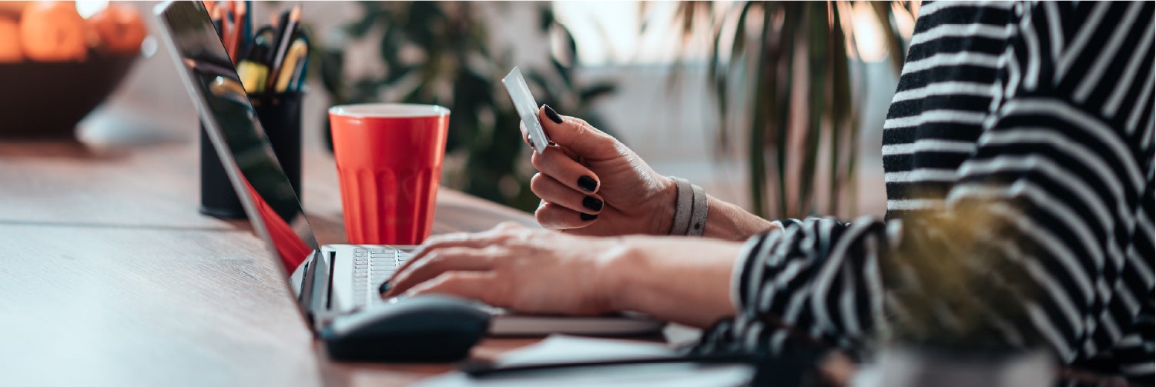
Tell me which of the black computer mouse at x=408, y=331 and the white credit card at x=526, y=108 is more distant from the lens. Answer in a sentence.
Given the black computer mouse at x=408, y=331 and the white credit card at x=526, y=108, the farther one from the lens is the white credit card.
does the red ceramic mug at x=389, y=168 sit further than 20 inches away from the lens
yes
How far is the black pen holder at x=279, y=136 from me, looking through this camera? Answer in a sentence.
The range from the camera to the black pen holder at x=279, y=136 is 127.6 centimetres.
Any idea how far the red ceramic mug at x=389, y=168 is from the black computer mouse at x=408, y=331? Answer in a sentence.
The black computer mouse at x=408, y=331 lies at a distance from the red ceramic mug at x=389, y=168 of about 33.8 centimetres.
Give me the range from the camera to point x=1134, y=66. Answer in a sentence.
Relative to the camera, point x=1134, y=66 sits at a depth of 81.0 centimetres.
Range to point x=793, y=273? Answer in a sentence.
The z-distance from the camera to point x=793, y=273 is 85.4 centimetres.
